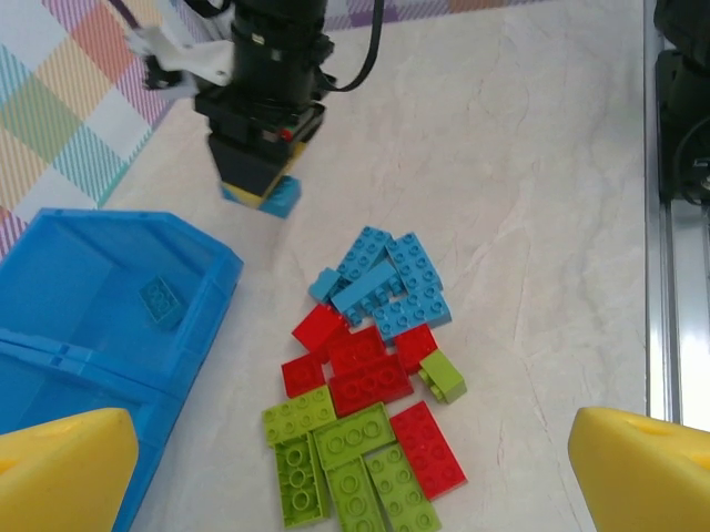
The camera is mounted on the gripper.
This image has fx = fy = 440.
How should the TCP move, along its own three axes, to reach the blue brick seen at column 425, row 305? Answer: 0.067 metres right, 0.125 metres down and 0.261 metres forward
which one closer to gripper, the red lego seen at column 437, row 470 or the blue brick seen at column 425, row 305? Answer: The red lego
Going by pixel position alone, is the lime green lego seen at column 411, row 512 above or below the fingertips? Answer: Below
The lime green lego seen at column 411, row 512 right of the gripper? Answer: Yes
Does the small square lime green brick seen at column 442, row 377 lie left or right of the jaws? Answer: Right
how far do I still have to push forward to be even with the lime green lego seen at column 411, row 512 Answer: 0.133 metres
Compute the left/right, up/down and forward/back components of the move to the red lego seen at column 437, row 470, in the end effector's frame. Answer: 0.064 metres right, 0.196 metres down and 0.148 metres forward
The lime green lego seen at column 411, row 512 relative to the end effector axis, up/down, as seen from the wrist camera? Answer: 0.222 metres down
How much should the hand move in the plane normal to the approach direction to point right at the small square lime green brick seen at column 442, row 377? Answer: 0.071 metres right and 0.149 metres down
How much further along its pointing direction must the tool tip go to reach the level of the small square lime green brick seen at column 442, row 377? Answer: 0.194 metres
